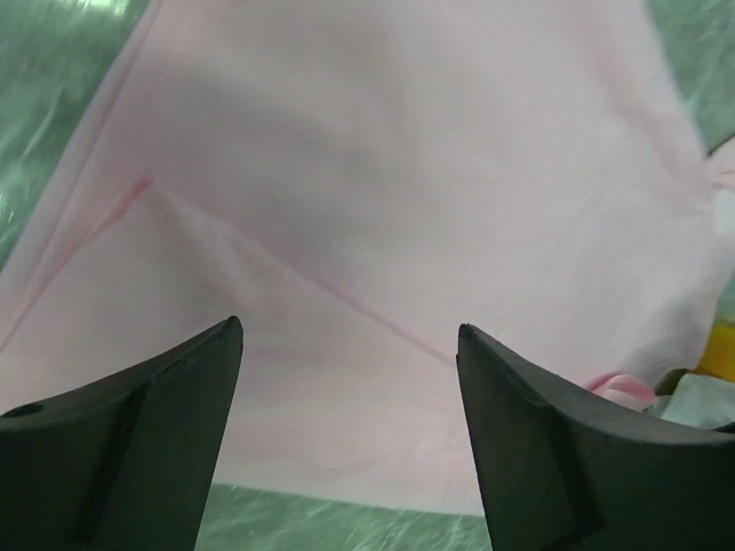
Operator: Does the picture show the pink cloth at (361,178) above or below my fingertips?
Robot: above
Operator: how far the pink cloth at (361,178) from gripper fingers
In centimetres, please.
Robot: 9cm
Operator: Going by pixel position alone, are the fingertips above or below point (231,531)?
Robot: above
